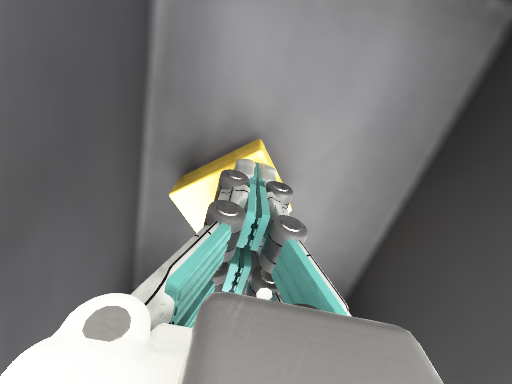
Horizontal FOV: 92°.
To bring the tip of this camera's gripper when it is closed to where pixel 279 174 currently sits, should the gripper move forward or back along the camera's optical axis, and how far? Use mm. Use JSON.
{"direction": "forward", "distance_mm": 42}

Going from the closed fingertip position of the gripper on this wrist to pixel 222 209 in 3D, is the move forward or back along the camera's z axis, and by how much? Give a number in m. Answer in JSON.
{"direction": "back", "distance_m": 0.058}

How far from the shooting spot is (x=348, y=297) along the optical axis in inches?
9.74

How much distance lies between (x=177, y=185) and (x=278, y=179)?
0.070 m

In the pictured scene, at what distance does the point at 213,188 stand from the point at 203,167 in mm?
26

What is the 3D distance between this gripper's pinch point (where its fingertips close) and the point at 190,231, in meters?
0.086

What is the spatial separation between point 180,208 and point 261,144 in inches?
2.76

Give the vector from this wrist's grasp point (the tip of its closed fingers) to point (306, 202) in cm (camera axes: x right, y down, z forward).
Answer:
(4.7, -0.1, 5.4)

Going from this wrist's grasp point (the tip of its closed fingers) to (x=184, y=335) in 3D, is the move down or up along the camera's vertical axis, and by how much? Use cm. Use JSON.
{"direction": "down", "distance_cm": 2.1}

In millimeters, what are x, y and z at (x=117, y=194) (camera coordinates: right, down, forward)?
(-88, 2, 158)

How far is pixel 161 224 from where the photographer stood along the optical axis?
8.30 inches

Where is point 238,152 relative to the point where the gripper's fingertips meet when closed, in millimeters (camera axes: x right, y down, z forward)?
(-6, -36, 21)

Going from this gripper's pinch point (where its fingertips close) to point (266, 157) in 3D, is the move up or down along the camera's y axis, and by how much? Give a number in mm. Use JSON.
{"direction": "up", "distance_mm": 31}

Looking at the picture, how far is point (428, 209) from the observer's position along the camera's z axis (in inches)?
7.01

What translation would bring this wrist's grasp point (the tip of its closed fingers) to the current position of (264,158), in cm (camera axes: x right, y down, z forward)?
(1.1, -3.0, 0.5)

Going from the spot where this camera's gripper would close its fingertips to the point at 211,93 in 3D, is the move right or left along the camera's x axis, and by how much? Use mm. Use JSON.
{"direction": "left", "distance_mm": 24}

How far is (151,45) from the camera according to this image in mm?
151

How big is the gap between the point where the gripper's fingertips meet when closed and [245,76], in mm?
85

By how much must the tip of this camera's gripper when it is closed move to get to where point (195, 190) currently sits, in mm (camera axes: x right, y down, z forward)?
(-34, -10, 14)

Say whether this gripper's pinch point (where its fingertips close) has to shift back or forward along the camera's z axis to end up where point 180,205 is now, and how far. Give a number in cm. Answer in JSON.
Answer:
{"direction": "forward", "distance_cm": 1.9}
